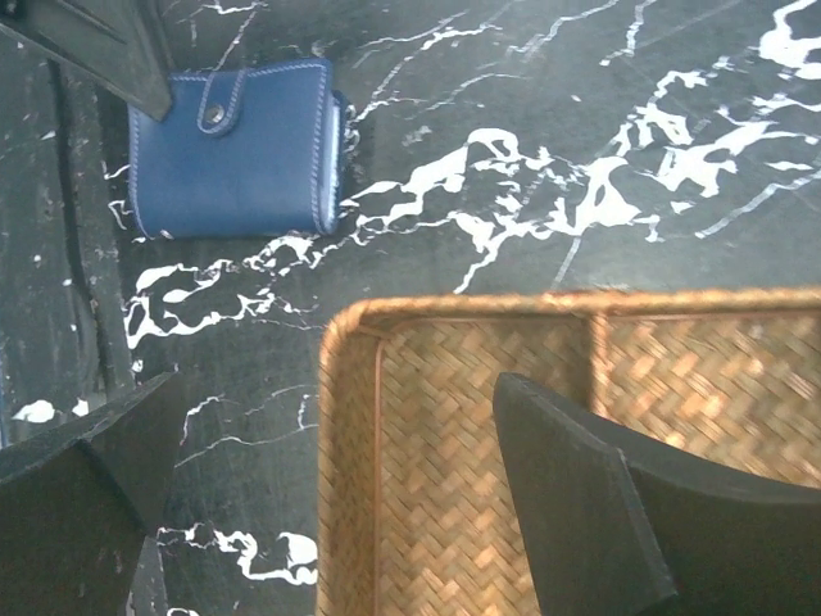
Input: Which direction, left or right, aligns the end effector with the woven tray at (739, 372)?
1: right
2: left
Output: 1
Input: What's the z-distance of the woven tray from the camera?
1: 0.398 m
2: 0.197 m
Output: 2
